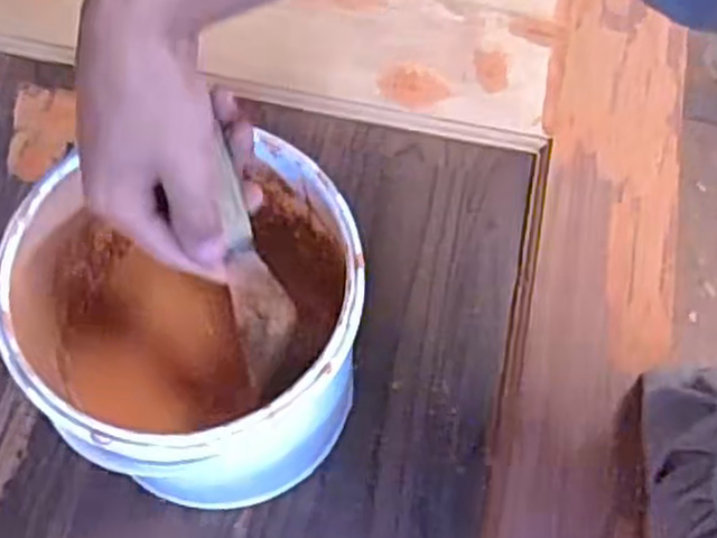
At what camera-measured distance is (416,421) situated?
0.588 m

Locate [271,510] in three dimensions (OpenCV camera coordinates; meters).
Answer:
(-0.057, 0.158, 0.559)

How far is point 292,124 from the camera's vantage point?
2.194ft

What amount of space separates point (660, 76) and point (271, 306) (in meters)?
0.417

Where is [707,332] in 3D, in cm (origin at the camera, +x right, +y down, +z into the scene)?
(68.7, 12.5, 167.3)

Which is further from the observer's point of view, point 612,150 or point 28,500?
point 612,150

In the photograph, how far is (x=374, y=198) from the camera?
2.193 ft

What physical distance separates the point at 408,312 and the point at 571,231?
0.144 metres

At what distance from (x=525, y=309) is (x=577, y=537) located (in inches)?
6.52

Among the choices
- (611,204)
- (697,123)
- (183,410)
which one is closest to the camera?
(183,410)

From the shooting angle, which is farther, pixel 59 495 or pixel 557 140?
pixel 557 140

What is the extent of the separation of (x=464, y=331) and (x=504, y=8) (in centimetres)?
29.0

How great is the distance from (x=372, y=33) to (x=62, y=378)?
0.381 meters

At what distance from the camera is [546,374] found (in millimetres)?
608

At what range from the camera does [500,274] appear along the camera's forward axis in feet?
2.129

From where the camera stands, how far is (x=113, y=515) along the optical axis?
0.553 metres

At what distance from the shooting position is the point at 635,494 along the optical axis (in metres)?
0.562

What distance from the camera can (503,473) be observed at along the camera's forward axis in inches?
22.62

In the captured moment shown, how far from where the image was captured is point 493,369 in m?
0.611

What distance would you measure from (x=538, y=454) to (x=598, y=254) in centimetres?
16.5

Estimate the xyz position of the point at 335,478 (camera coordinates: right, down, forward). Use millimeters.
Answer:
(-15, 139, 568)

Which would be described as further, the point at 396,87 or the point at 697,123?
the point at 697,123

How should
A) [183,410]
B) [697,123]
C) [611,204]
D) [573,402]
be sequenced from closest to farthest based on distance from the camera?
1. [183,410]
2. [573,402]
3. [611,204]
4. [697,123]
